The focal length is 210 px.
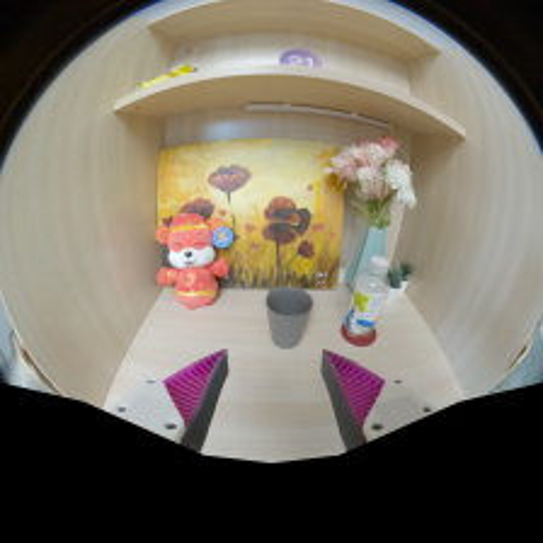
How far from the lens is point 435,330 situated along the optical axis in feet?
1.337

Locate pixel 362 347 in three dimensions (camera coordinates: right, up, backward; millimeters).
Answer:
(196, -167, -410)

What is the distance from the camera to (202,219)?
0.471m

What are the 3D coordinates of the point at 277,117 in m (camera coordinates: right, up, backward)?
(0.014, 0.407, -0.455)

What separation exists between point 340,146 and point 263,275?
404mm

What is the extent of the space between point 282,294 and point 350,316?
0.153m

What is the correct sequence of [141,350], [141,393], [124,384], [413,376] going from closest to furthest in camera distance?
[141,393], [124,384], [413,376], [141,350]

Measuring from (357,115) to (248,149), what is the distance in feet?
1.018

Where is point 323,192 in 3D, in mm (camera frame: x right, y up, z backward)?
(130, 197, -500)

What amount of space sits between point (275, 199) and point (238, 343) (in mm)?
346

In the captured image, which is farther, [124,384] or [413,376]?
[413,376]

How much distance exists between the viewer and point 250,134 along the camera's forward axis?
47.9 cm

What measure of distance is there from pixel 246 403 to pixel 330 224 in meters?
0.453

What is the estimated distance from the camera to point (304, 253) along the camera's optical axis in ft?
1.798

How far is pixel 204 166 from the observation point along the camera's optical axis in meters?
0.478

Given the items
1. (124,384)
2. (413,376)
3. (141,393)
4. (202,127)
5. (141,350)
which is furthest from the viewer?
(202,127)

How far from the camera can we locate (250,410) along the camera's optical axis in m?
0.292

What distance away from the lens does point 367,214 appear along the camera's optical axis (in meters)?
0.464

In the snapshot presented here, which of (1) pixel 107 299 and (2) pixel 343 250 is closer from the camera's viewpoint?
(1) pixel 107 299

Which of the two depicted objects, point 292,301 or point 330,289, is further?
point 330,289

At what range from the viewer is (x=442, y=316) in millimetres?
386

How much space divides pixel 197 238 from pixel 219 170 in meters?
0.187

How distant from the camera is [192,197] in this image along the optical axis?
19.80 inches
